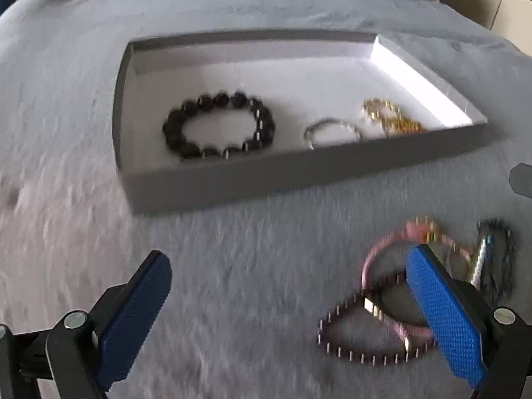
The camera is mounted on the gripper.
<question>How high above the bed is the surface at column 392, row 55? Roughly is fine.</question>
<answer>24 mm.</answer>
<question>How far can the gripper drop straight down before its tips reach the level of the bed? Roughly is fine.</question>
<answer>32 mm.</answer>
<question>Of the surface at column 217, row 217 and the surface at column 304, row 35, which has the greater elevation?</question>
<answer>The surface at column 304, row 35.</answer>
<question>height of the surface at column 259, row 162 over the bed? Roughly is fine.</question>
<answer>31 mm.</answer>
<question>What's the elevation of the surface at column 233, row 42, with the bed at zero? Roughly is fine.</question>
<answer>24 mm.</answer>
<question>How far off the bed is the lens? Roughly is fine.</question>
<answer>144 mm.</answer>
